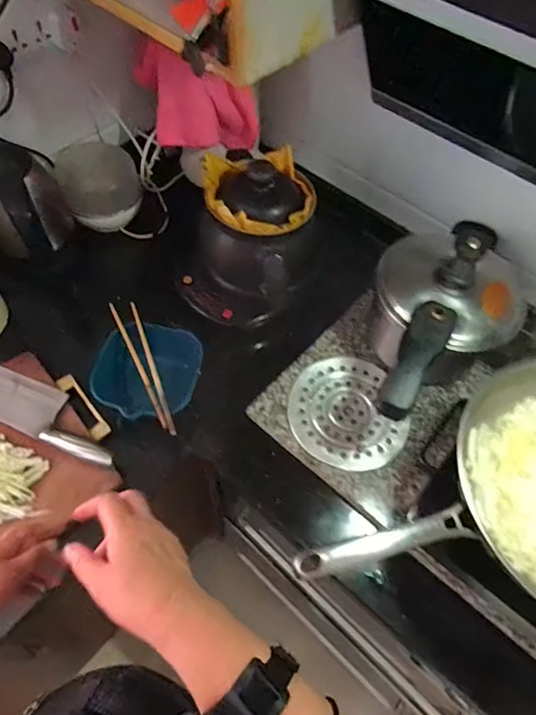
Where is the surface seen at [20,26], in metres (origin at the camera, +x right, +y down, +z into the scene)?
(-0.360, -0.481, 0.677)

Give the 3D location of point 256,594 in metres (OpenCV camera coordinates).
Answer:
(-0.025, 0.528, 1.040)

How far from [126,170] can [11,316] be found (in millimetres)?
333

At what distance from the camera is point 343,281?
2.760 ft

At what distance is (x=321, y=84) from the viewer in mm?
820

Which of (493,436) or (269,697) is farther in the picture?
(493,436)

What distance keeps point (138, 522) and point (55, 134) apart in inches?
29.47

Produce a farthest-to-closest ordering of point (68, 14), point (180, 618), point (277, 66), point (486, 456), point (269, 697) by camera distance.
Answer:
1. point (68, 14)
2. point (486, 456)
3. point (277, 66)
4. point (180, 618)
5. point (269, 697)

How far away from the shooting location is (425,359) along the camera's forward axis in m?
0.606

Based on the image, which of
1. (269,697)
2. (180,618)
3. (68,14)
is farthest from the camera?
(68,14)

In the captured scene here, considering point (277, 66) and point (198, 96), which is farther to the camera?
point (198, 96)

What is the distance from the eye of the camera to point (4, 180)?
27.92 inches

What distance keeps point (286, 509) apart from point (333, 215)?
53.7 cm

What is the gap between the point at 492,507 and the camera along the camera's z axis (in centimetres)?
57.2

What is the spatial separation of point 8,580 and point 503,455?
592mm

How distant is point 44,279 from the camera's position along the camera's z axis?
811 mm

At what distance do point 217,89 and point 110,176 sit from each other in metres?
0.242

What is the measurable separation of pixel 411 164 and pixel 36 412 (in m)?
0.728

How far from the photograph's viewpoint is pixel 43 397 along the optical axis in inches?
28.41

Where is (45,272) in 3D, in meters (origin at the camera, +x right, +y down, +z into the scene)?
(-0.386, -0.147, 0.809)

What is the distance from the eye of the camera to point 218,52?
1.652 feet

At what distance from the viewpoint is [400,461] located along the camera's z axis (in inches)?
27.48

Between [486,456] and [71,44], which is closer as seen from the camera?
[486,456]
